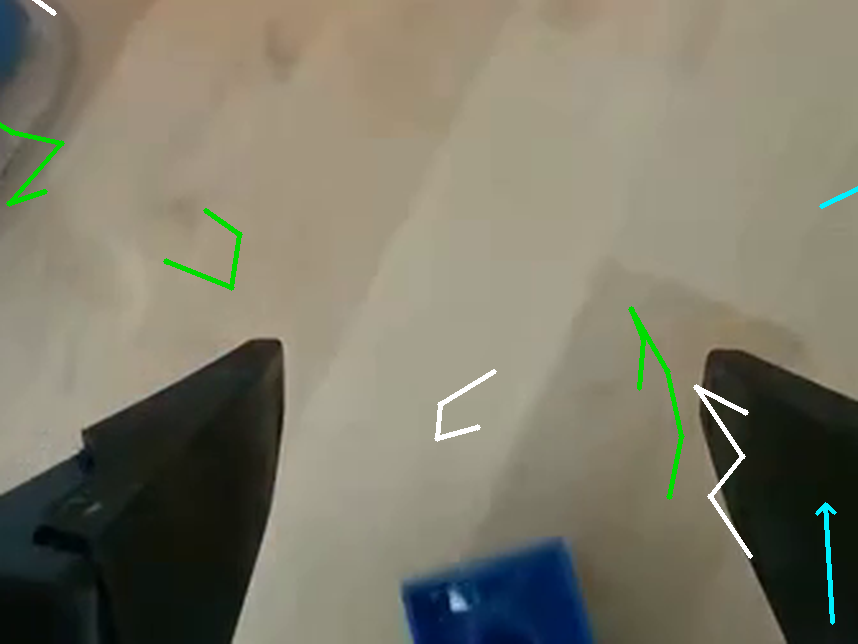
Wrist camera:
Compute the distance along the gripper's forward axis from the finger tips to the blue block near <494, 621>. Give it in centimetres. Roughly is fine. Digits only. 2
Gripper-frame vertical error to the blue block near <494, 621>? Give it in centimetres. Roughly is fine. 6 down
